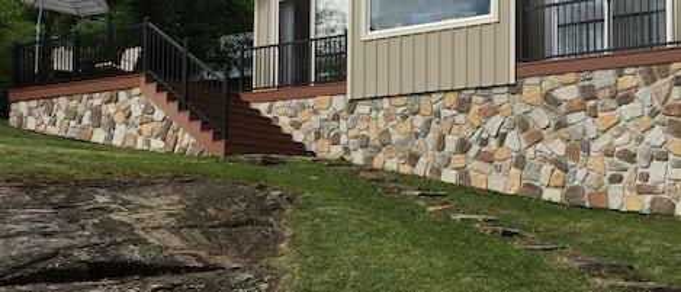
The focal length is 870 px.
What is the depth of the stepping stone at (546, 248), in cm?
759.8
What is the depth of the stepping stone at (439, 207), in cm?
925.8
